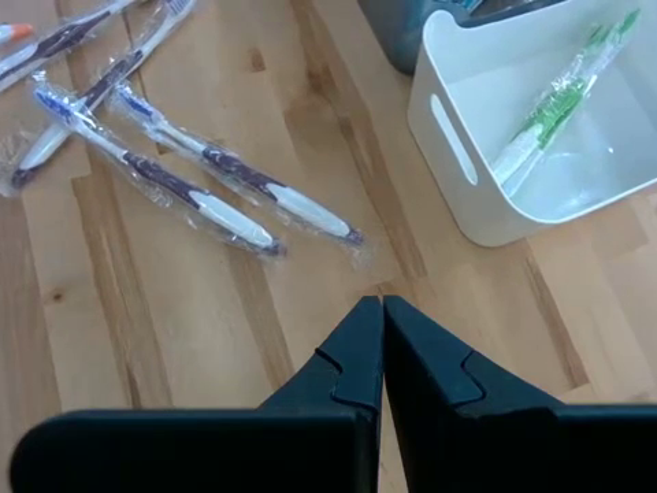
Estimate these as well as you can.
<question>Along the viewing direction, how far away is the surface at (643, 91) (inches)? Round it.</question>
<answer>It's 12 in away.</answer>
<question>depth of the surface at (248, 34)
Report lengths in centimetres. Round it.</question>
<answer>33 cm, roughly.</answer>
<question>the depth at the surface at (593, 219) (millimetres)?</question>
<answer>It's about 305 mm away.</answer>
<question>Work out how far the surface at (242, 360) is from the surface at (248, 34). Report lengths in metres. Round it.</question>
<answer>Around 0.23 m, point to point.</answer>
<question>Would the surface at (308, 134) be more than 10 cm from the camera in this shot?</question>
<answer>yes</answer>
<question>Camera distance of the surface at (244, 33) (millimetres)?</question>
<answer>327 mm.</answer>
